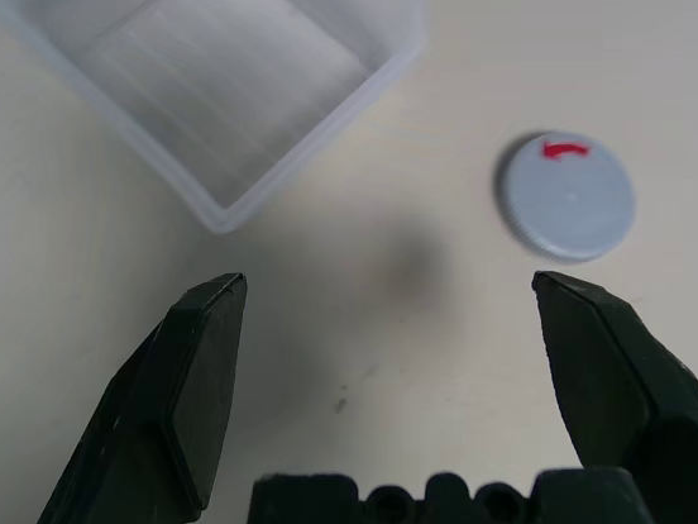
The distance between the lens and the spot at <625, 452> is 8 centimetres.
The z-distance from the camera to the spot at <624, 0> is 22 centimetres.
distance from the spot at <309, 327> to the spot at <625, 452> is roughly 10 centimetres
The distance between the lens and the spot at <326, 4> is 20 centimetres.
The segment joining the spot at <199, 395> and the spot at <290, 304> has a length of 8 centimetres.
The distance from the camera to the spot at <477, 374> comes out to 17 centimetres.
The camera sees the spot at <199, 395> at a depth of 9 centimetres.
